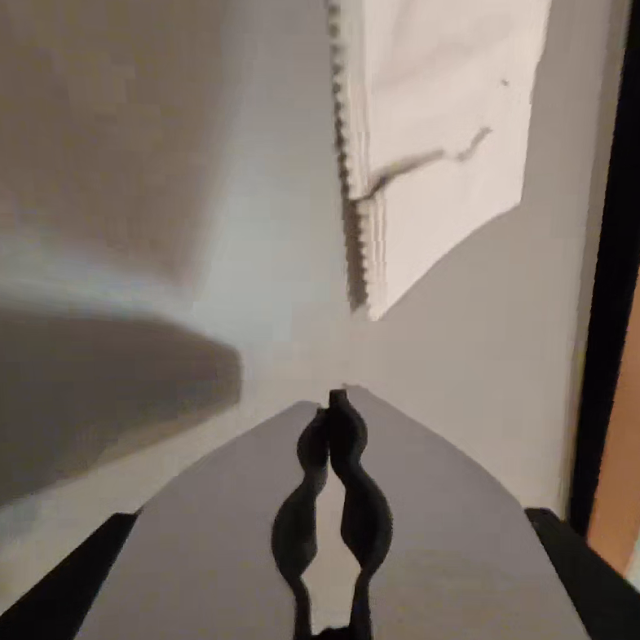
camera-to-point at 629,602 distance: 74 millimeters.
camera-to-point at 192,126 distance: 118 millimeters.
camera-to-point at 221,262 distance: 130 millimeters.
